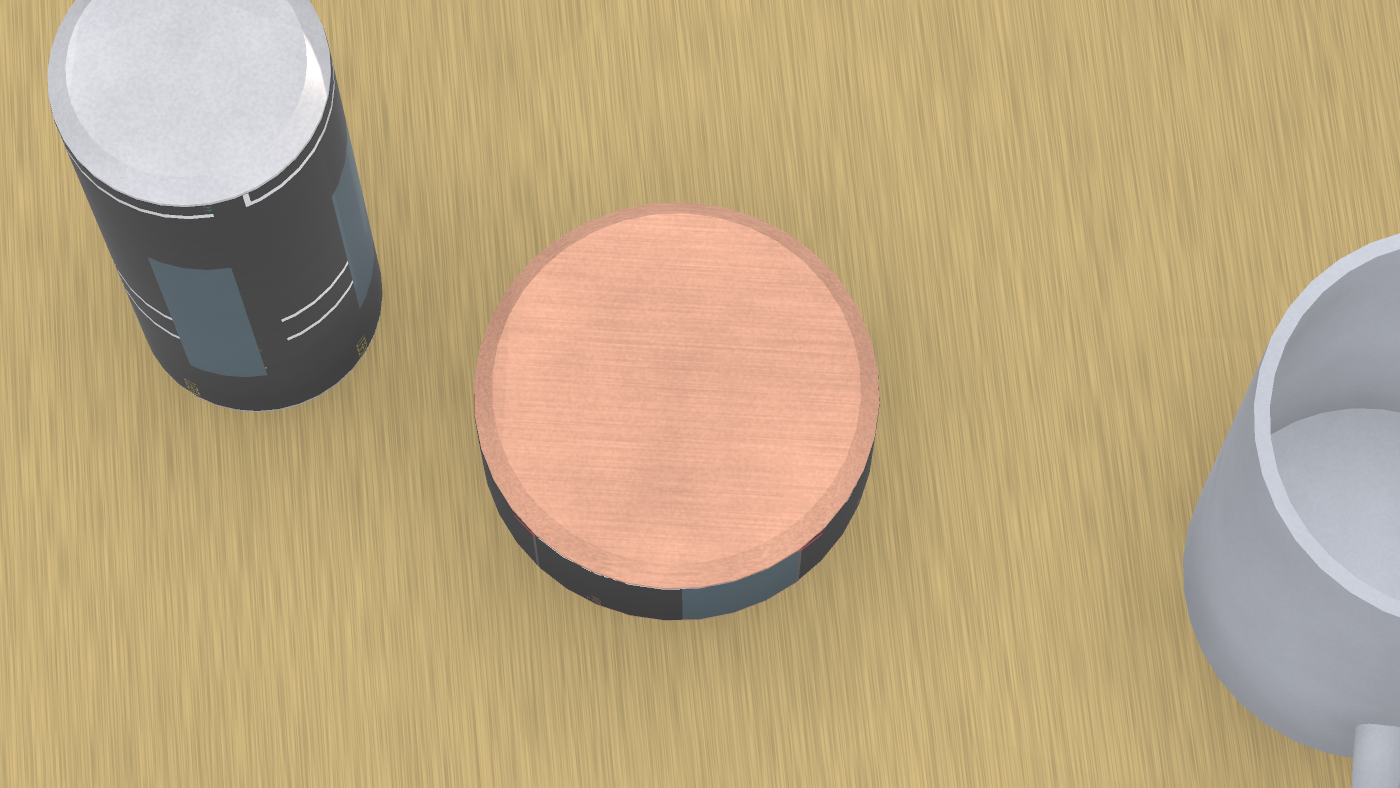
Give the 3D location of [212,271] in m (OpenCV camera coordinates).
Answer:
(-0.095, -0.024, 0.740)

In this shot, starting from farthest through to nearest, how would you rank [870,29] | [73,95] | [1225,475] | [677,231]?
[870,29], [677,231], [1225,475], [73,95]

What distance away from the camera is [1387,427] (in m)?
0.825

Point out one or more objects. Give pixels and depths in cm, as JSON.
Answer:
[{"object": "can", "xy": [676, 410], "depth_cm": 79.4}]

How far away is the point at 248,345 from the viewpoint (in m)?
0.784

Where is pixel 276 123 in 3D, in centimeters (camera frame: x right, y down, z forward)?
(-7.8, -5.0, 70.7)

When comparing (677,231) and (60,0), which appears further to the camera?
(60,0)

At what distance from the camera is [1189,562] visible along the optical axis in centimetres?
80.9

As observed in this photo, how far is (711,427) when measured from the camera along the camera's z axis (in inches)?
31.20

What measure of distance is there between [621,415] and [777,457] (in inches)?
1.32

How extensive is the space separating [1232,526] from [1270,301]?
0.333 feet

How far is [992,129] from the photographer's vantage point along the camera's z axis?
0.851 m

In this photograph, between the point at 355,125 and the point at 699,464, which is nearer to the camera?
the point at 699,464

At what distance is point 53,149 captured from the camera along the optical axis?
0.849 m

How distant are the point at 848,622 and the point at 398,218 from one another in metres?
0.135

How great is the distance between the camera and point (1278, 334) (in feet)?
2.367

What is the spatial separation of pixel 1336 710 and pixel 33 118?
314mm

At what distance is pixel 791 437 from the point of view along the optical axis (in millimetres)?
792
